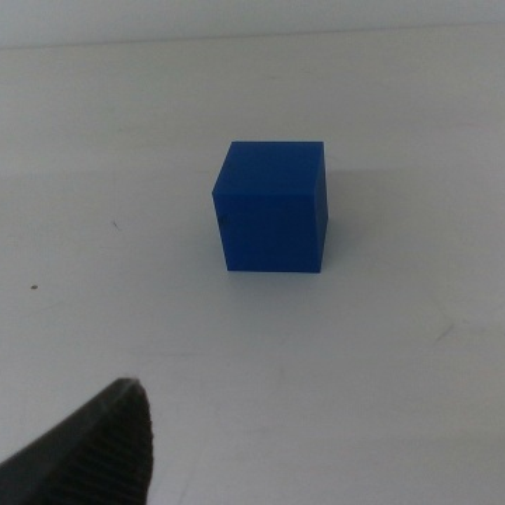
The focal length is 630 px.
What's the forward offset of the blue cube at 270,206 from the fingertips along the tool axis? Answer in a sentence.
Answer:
To be level with the blue cube at 270,206, the gripper must still advance 7.9 inches.
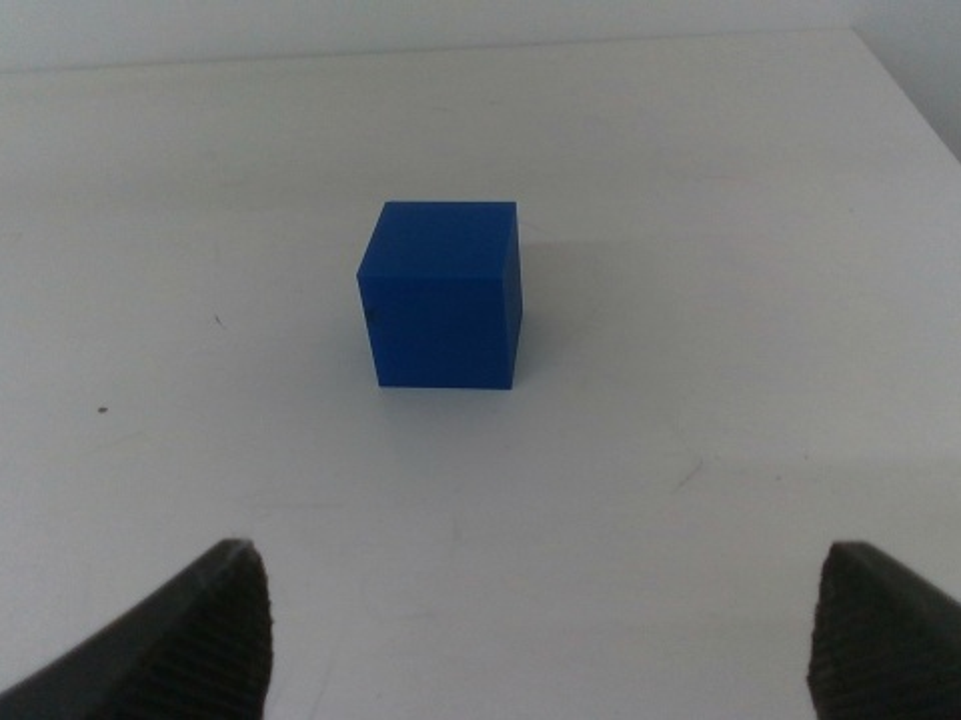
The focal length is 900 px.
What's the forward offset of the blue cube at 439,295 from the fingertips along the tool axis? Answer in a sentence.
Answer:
To be level with the blue cube at 439,295, the gripper must still advance 7.8 inches.
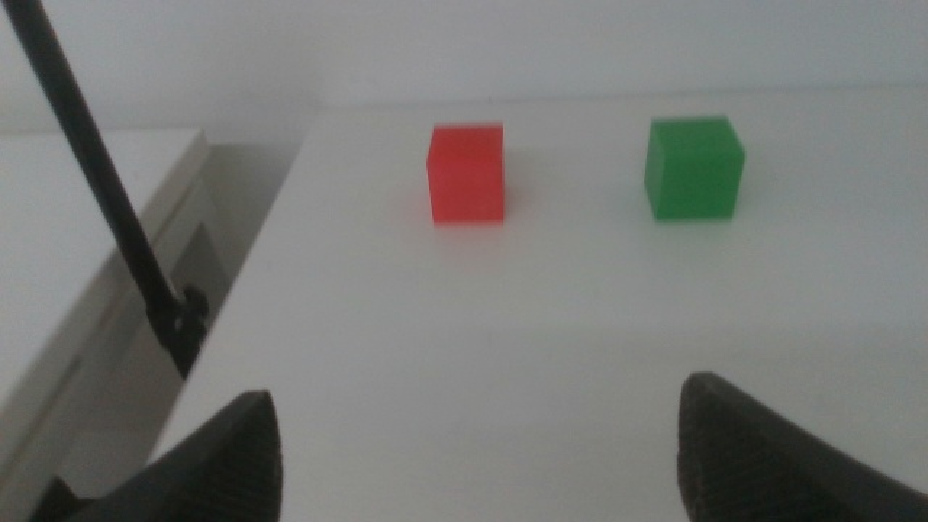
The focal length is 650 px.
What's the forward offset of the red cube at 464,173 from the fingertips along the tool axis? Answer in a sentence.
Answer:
To be level with the red cube at 464,173, the gripper must still advance 12.6 inches.
